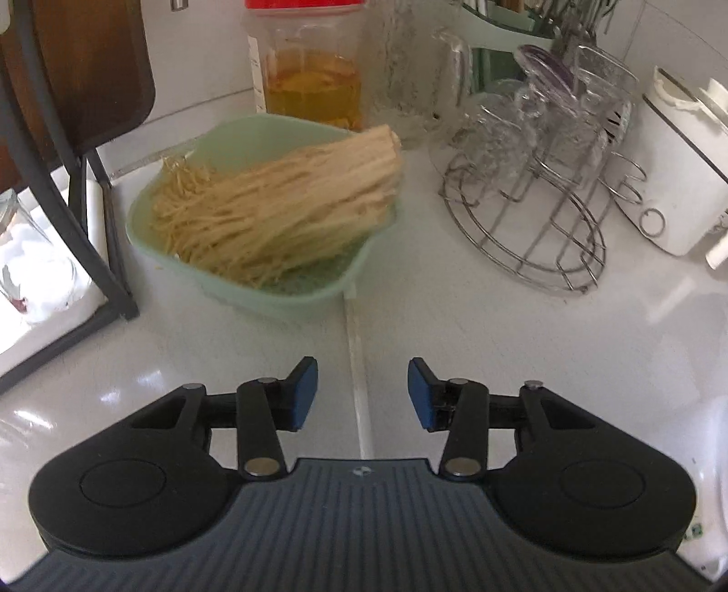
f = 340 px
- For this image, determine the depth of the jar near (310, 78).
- 0.213 meters
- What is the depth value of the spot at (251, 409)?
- 0.081 meters
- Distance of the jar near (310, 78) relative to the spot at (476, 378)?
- 0.233 meters
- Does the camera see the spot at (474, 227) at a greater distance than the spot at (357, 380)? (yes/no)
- Yes
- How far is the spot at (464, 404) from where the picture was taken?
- 0.084 meters
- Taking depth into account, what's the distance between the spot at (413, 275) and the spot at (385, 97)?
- 0.174 meters
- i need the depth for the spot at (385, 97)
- 0.279 meters
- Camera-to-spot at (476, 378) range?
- 0.192 meters
